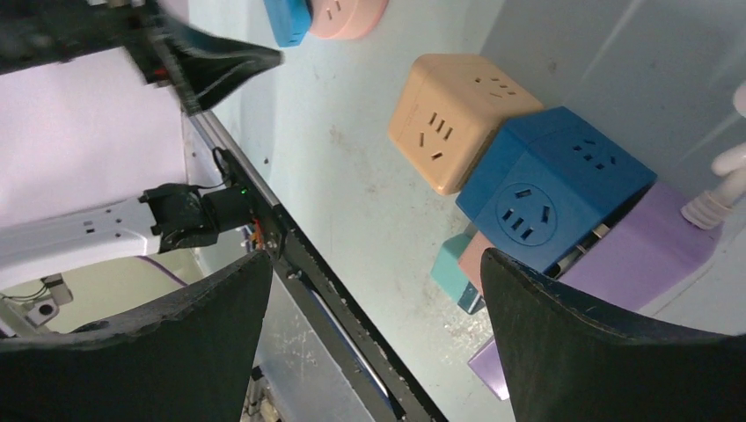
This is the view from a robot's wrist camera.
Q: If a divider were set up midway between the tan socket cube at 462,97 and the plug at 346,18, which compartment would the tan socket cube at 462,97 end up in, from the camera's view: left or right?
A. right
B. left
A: A. right
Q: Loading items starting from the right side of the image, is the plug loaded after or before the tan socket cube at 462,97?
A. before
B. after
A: B. after
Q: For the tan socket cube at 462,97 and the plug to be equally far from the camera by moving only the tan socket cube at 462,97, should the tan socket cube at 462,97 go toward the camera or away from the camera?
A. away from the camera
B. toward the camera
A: A. away from the camera
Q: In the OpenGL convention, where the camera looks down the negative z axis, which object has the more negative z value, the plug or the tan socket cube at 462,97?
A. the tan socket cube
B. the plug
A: B. the plug
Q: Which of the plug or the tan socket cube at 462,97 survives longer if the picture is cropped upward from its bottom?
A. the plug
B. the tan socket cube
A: A. the plug
